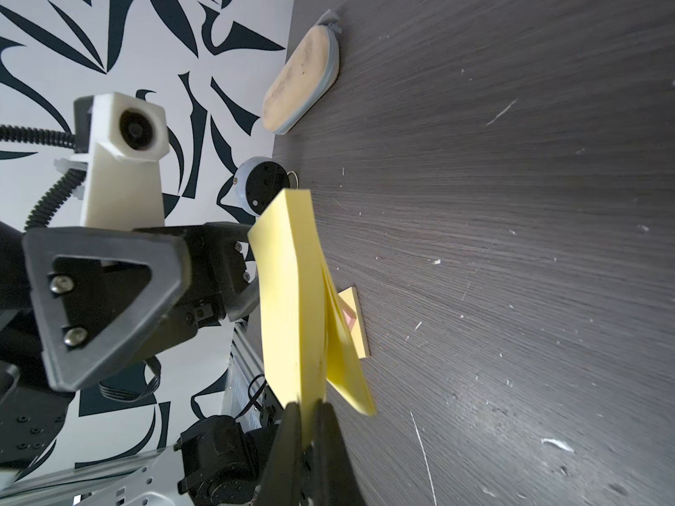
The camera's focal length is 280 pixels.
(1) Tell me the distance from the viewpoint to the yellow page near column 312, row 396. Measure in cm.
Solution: The yellow page near column 312, row 396 sits about 8.8 centimetres away.
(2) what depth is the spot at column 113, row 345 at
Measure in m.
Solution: 0.103 metres or so.
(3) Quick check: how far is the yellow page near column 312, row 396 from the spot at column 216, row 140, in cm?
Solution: That's roughly 59.5 centimetres.
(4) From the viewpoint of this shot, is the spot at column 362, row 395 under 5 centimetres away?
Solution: No
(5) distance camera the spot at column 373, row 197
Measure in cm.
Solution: 33.1 centimetres, roughly.
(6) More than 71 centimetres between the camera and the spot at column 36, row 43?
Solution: No
